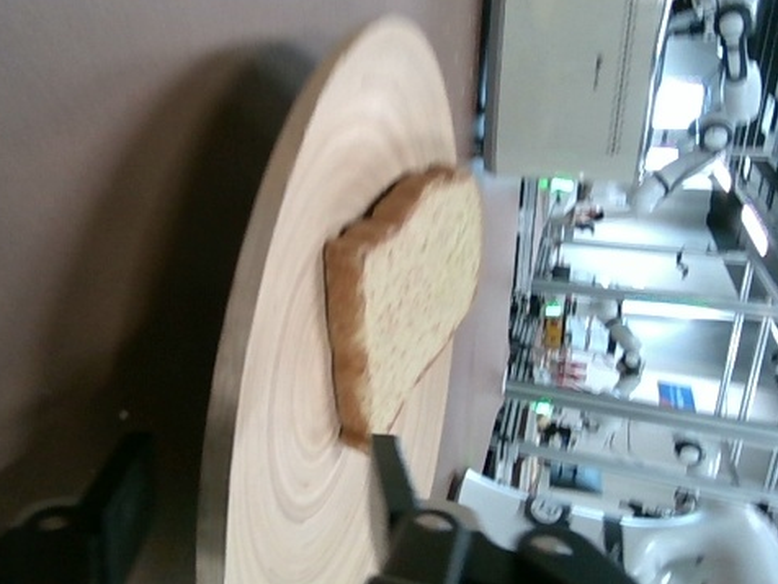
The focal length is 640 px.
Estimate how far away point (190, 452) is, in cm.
21.4
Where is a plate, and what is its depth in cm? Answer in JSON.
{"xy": [296, 391], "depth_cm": 25.9}
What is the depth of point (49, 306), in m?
0.150
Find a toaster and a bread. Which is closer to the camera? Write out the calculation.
Toaster: pixel (576, 64), depth ≈ 66.9 cm
Bread: pixel (402, 301), depth ≈ 31.0 cm
Compare the depths: 31.0 < 66.9
Closer: bread
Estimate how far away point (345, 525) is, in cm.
33.6
